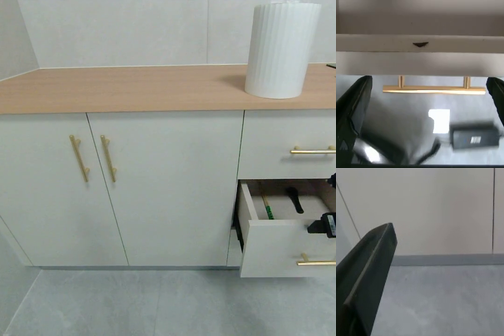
[request] Distance of the spot at pixel (393, 295) from camera < 200 cm? Reply YES or NO.
[reply] YES
[request] Depth-wise, the grey floor tiles near (460, 306) or the spot at pixel (490, 176): which comes first?
[reply] the spot at pixel (490, 176)
[request] Measure how far the spot at pixel (415, 233) and the grey floor tiles near (460, 306) are from each other.
[reply] approx. 28.3 cm
